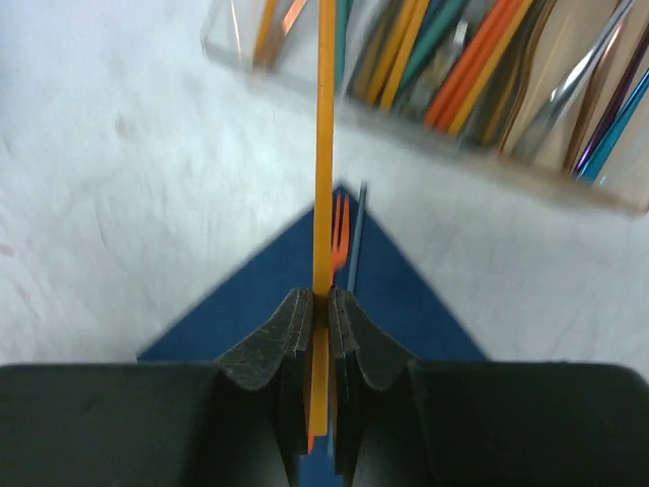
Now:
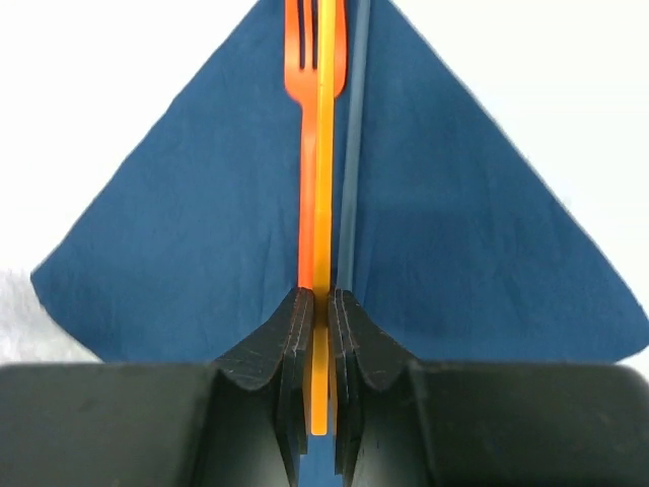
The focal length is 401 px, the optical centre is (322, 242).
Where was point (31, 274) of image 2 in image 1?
[136, 353]
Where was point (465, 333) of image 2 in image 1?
hidden
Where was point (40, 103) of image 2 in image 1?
[167, 251]
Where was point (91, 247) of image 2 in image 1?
[181, 338]
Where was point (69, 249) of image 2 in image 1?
[166, 338]
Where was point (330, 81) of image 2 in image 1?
[340, 258]
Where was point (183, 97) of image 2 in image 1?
[254, 256]
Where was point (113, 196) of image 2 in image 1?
[202, 308]
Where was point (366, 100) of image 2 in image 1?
[359, 267]
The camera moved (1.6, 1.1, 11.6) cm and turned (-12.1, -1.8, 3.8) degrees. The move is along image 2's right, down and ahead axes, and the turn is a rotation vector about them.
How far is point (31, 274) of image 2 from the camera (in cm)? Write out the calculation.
Match in image 1: (136, 353)
Lens distortion: small
With the camera's turn undone = (136, 353) rotated by (12.1, 1.8, -3.8) degrees = (162, 276)
Shift in x = 162 − 31 = 131 px
Pixels from centre = 162 − 322 = -160 px
Depth = (focal length × move right − pixels from centre × move ahead) ÷ shift = (401 × 1.6 − (-160) × 11.6) ÷ 131 = (641.6 − (-1856)) ÷ 131 = 2497.6 ÷ 131 = 19.1 cm
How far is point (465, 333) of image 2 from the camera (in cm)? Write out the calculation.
Match in image 1: hidden, so can't triangulate
Estimated depth ≈ 17.0 cm
